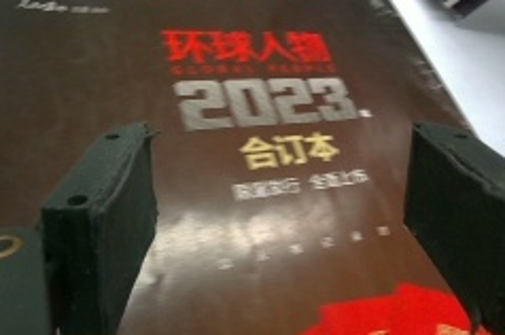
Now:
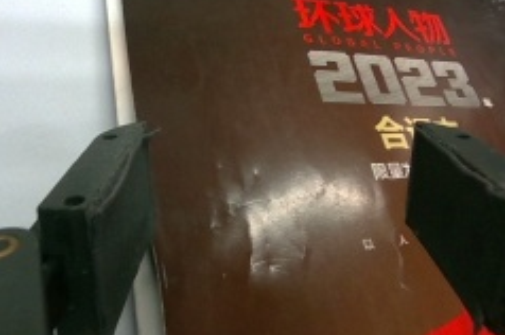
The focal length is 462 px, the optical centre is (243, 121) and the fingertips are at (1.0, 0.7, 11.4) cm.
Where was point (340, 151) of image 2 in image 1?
[202, 176]
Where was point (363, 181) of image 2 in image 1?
[225, 202]
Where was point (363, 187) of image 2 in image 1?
[224, 208]
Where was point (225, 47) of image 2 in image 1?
[89, 87]
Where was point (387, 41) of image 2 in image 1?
[262, 64]
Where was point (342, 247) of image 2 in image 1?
[197, 268]
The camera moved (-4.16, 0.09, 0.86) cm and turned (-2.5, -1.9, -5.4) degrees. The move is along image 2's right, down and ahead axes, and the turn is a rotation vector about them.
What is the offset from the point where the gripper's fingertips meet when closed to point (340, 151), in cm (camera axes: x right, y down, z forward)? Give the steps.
Match in image 1: (202, 176)
Lens distortion: small
With the camera's turn undone = (202, 176) rotated by (2.5, 1.9, 5.4) degrees = (214, 152)
Parallax in x = 214 - 340 = -126 px
Pixels from centre = 214 - 243 = -29 px
Depth = (focal length * move right - pixels from centre * move ahead) / parallax = (462 * (-4.16) - (-29) * 0.86) / (-126) = (-1921.92 - (-24.94)) / (-126) = -1896.98 / (-126) = 15.1 cm
Right of the camera = (x - centre x) * depth / focal length = (340 - 243) * 15.1 / 462 = 3.2 cm
Down from the camera = (y - centre y) * depth / focal length = (151 - 121) * 15.1 / 462 = 1.0 cm
Offset = (right, down, depth) - fingertips = (3.2, 1.0, 15.1) - (1.0, 0.7, 11.4) = (2.2, 0.3, 3.7) cm
Between the fingers? no
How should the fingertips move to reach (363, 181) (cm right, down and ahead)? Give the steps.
Match in image 1: (225, 202)
Lens distortion: small
With the camera's turn undone = (225, 202) rotated by (2.5, 1.9, 5.4) degrees = (234, 180)
Parallax in x = 234 - 363 = -129 px
Pixels from centre = 234 - 243 = -9 px
Depth = (focal length * move right - pixels from centre * move ahead) / parallax = (462 * (-4.16) - (-9) * 0.86) / (-129) = (-1921.92 - (-7.74)) / (-129) = -1914.18 / (-129) = 14.8 cm
Right of the camera = (x - centre x) * depth / focal length = (363 - 243) * 14.8 / 462 = 3.8 cm
Down from the camera = (y - centre y) * depth / focal length = (181 - 121) * 14.8 / 462 = 1.9 cm
Offset = (right, down, depth) - fingertips = (3.8, 1.9, 14.8) - (1.0, 0.7, 11.4) = (2.8, 1.2, 3.4) cm
Between the fingers? no
